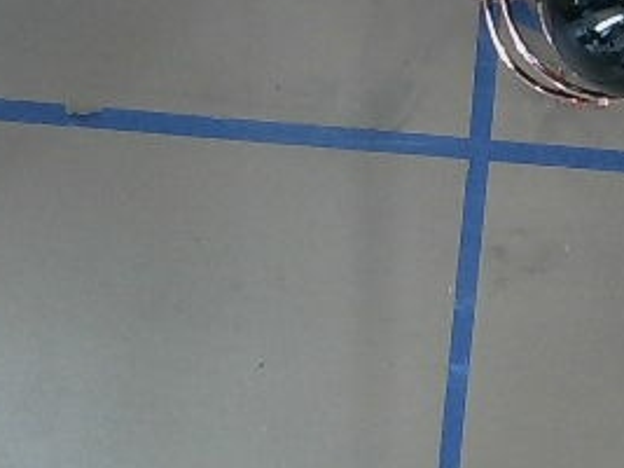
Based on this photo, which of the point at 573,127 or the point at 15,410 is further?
the point at 15,410

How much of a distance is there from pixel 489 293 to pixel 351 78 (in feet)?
0.391

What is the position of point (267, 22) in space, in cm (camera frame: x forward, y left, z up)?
(50.1, 2.0, 9.7)

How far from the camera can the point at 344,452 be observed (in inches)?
20.46

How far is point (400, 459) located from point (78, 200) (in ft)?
0.637

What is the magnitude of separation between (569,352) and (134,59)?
0.243m

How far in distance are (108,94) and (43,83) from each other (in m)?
0.030

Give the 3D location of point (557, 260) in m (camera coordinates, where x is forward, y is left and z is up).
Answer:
(0.503, -0.115, -0.013)

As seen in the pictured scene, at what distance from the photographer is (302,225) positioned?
0.510 metres

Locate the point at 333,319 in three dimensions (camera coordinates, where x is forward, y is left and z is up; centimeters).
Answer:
(51.3, -1.0, -4.0)

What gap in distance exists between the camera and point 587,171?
1.631 feet

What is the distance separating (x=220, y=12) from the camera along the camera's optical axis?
19.75 inches

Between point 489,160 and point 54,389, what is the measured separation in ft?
0.757

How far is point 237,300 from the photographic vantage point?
51.6 cm

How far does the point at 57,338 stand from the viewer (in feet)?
1.720

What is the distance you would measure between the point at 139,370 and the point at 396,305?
12.5 centimetres

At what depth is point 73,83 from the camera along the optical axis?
51.0cm

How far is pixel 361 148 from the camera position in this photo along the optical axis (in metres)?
0.504

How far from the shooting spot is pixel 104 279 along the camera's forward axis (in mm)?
519
